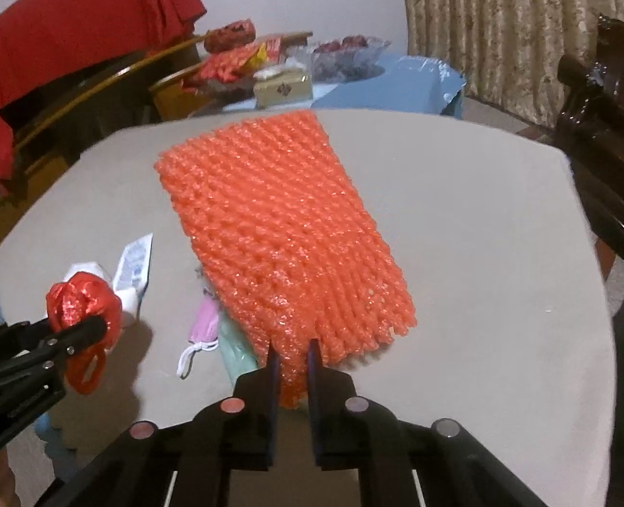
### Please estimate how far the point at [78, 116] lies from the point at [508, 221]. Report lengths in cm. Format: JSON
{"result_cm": 155.3}

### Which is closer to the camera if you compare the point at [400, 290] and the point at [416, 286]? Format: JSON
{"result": "point at [400, 290]"}

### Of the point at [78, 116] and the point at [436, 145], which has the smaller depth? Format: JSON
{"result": "point at [436, 145]"}

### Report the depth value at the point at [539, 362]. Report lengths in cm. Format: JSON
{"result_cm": 16.2}

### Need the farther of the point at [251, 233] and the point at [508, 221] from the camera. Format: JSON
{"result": "point at [508, 221]"}

